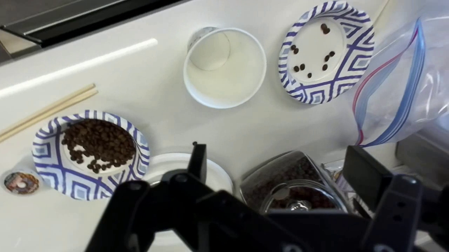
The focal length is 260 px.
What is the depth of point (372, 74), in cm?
39.8
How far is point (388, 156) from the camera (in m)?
0.56
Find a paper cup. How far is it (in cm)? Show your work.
Position in the image: (228, 81)
Edge pixels: (183, 68), (266, 68)
Apparent span = 266 − 183 = 83 px
True span ≈ 12.6 cm
Distance from the camera = focal length × true span ÷ apparent span = 260 × 12.6 ÷ 83 = 39.5 cm
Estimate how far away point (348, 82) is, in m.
0.41
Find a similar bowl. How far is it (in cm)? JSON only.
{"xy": [354, 66], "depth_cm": 40.6}
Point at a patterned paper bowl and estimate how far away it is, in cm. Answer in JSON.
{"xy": [75, 182], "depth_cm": 38.7}
